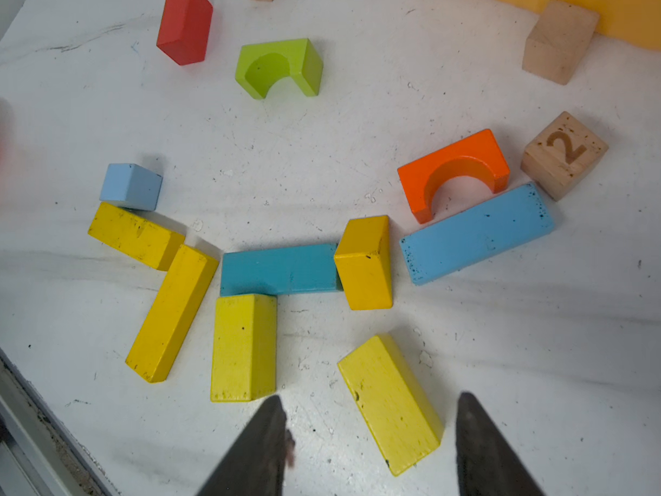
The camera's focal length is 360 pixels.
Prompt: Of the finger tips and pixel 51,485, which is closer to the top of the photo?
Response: The finger tips.

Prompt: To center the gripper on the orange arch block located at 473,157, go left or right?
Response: Right.

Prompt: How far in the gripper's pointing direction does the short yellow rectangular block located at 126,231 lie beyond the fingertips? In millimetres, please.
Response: 197 millimetres.

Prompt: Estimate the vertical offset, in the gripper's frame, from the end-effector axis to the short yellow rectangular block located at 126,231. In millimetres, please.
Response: Down 64 millimetres.

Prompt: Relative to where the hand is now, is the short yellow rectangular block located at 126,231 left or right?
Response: Left.

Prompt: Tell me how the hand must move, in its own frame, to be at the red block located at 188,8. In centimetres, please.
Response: Left 16.4 centimetres, then up 9.1 centimetres, then forward 30.6 centimetres.

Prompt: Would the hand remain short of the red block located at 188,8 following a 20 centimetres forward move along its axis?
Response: Yes.

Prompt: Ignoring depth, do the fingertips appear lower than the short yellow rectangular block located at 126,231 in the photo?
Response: Yes.

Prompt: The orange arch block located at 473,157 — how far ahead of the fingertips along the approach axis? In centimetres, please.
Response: 14.1 centimetres.

